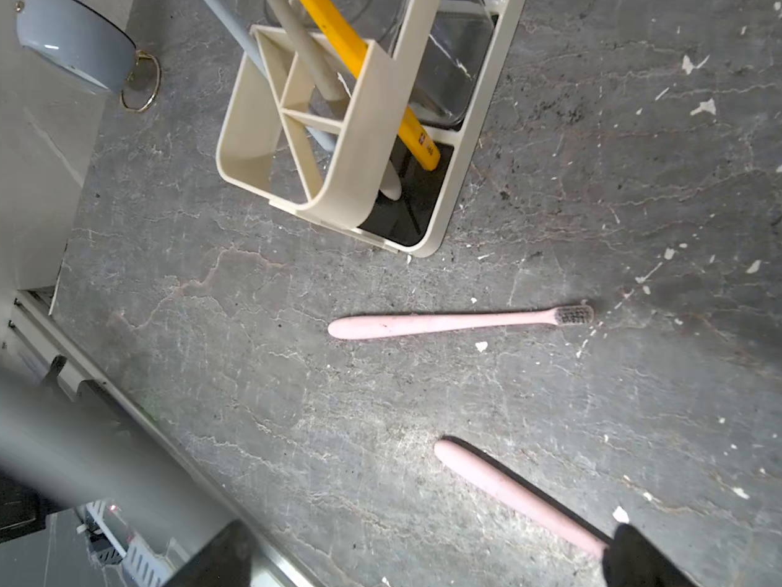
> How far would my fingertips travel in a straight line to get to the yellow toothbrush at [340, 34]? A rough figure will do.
17 cm.
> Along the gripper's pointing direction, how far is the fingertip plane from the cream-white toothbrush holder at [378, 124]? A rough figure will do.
14 cm.
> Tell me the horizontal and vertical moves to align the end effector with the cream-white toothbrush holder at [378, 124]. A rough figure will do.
Left: 3 cm; up: 7 cm.
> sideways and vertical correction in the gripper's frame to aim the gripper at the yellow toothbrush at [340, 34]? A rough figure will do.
Left: 4 cm; up: 10 cm.
